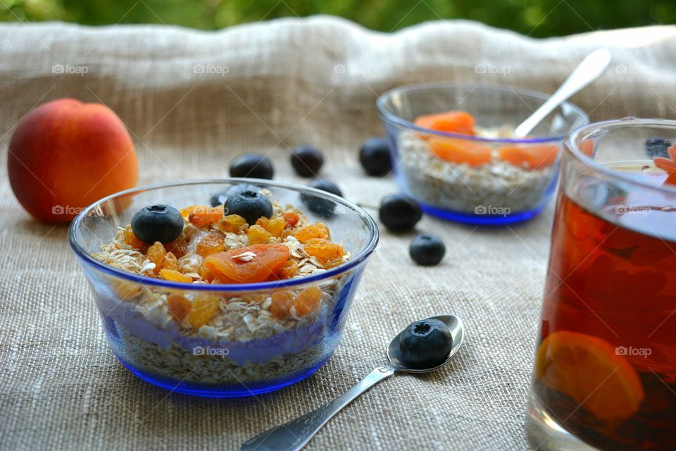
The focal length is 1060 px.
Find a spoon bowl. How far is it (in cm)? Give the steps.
Pixel: (454, 335)
Endpoints: (389, 363), (464, 327)
Span in the image = √((464 − 389)² + (363 − 327)²) = 83 px
True span ≈ 3.2 cm
Distance from the camera = focal length × true span ÷ span in the image = 1060 × 3.2 ÷ 83 = 40.9 cm
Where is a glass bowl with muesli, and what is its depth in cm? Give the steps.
Pixel: (222, 280)
Endpoints: (89, 280), (360, 278)
Span in the image = √((360 − 89)² + (280 − 278)²) = 271 px
True span ≈ 9.3 cm
Distance from the camera = focal length × true span ÷ span in the image = 1060 × 9.3 ÷ 271 = 36.4 cm
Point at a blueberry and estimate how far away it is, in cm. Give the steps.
Pixel: (425, 344)
Endpoints: (401, 355), (450, 332)
Span in the image = √((450 − 401)² + (355 − 332)²) = 54 px
True span ≈ 2.0 cm
Distance from the camera = focal length × true span ÷ span in the image = 1060 × 2.0 ÷ 54 = 39.3 cm
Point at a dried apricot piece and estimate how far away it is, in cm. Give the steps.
Pixel: (247, 263)
Endpoints: (207, 268), (288, 256)
Span in the image = √((288 − 207)² + (268 − 256)²) = 82 px
True span ≈ 2.8 cm
Distance from the camera = focal length × true span ÷ span in the image = 1060 × 2.8 ÷ 82 = 36.2 cm
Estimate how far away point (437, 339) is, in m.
0.393
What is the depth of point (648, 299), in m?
0.315
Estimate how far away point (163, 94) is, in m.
0.629
